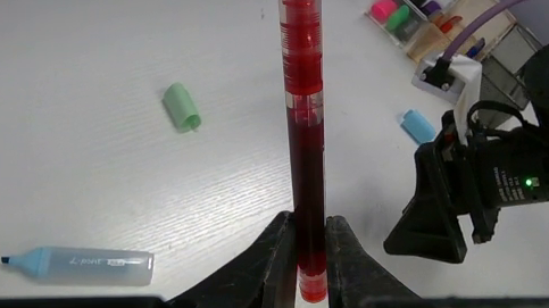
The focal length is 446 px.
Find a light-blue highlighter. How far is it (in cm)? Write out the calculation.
Pixel: (78, 263)
Edge pixels: (77, 284), (78, 247)
Span in pixels = sqrt((78 - 77)^2 + (284 - 247)^2) = 37 px
True span: about 2.7 cm
Depth = focal length * true span / span in pixels = 446 * 2.7 / 37 = 32.5 cm
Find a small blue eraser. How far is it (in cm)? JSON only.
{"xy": [417, 127], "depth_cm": 53.2}
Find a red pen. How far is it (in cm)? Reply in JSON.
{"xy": [301, 100], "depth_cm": 10.4}
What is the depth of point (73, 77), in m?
0.40
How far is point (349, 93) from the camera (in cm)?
52.9
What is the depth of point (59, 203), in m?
0.35
